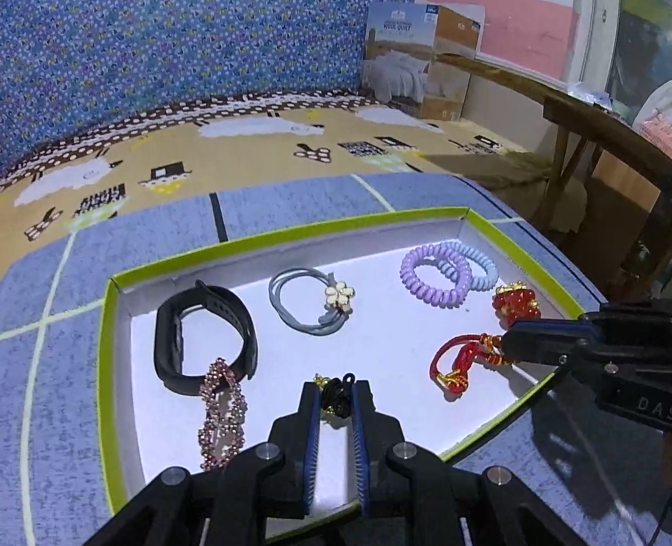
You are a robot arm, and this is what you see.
Operator: Which of the green-rimmed white tray at (108, 347) or the flower at (314, 300) is the shorter distance from the camera? Format: JSON
Robot: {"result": "green-rimmed white tray"}
Operator: Judging by depth only, is the spot at pixel (449, 384) nearer to the viewer than the spot at pixel (434, 219)? Format: JSON
Robot: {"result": true}
Operator: Can you tell if the spot at pixel (438, 305) is closer to the camera than the spot at pixel (150, 295)? Format: JSON
Robot: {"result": false}
Operator: Which is more close to camera, the spot at pixel (369, 337) or the spot at pixel (290, 85)? Format: JSON
Robot: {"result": "spot at pixel (369, 337)"}
Operator: From the green-rimmed white tray at (108, 347), how far is the flower at (314, 300), in cm? Roughly is fine. Format: JSON
Robot: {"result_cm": 12}
Operator: Find the real distance, not the image one, between the spot at pixel (150, 295) and the spot at pixel (369, 337). (Unit: cm) Roughly is fine. Format: JSON
Robot: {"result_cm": 13}
Operator: Tell me if the spot at pixel (312, 305) is nearer to the camera than 10 cm. Format: JSON
Robot: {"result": false}
